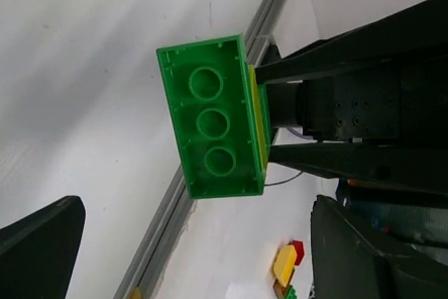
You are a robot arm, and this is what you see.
Query: What is the lateral distance, with direction, from the gripper tips to the green lego at (214,95), in metres?
Result: Right 0.012m.
Query: find the forward offset of the green lego at (214,95) from the fingertips along the gripper's pointing direction
I need it in metres.
Result: Approximately 0.032m.
